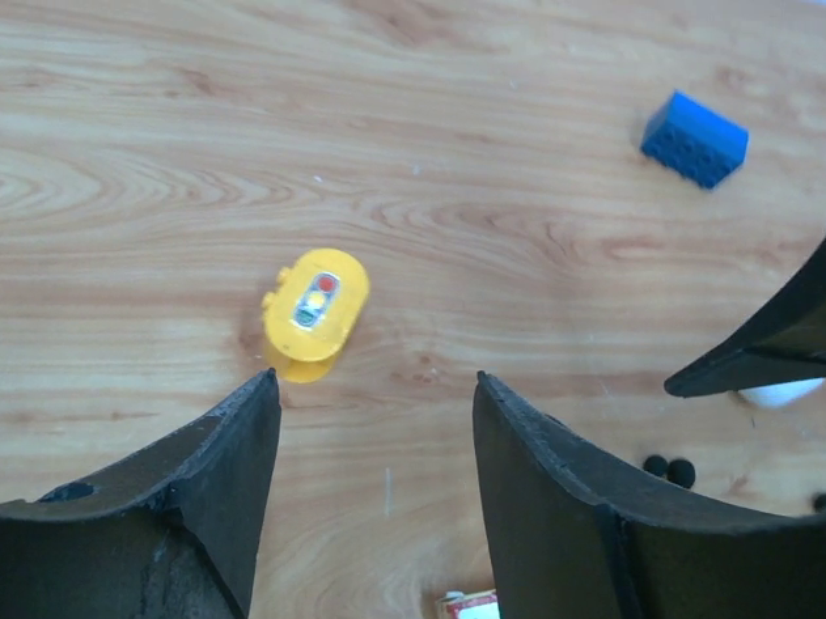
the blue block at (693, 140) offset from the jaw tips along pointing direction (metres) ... 0.271
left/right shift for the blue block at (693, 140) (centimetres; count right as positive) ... +22.2
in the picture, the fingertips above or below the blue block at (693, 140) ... below
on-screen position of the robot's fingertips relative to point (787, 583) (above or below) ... above
